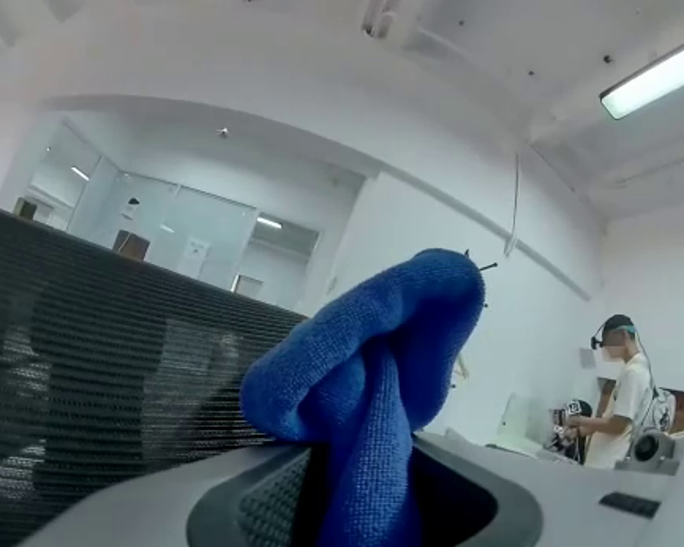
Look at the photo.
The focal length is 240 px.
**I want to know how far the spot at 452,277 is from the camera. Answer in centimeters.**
Somewhere near 9.4 cm.

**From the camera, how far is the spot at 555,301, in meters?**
It's roughly 1.546 m from the lens.

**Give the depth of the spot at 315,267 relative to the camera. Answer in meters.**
I'd estimate 3.189 m.

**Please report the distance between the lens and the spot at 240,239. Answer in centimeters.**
It's 317.6 cm away.

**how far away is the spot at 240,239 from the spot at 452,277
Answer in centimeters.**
The distance is about 342.2 cm.

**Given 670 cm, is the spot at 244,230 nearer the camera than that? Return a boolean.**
True

